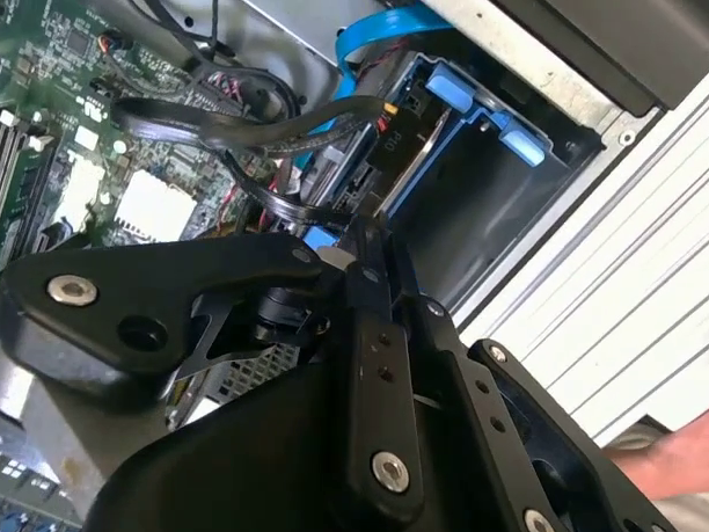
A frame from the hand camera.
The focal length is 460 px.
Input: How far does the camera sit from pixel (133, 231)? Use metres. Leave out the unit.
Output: 0.330
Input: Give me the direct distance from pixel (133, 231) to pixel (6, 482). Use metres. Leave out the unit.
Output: 0.198
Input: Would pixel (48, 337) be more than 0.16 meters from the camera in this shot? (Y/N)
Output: N
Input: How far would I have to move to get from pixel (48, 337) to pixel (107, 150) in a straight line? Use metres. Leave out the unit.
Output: 0.287
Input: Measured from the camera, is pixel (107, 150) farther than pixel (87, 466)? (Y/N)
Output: Y
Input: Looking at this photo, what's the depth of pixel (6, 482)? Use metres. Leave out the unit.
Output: 0.323
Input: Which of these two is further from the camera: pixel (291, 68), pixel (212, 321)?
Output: pixel (291, 68)
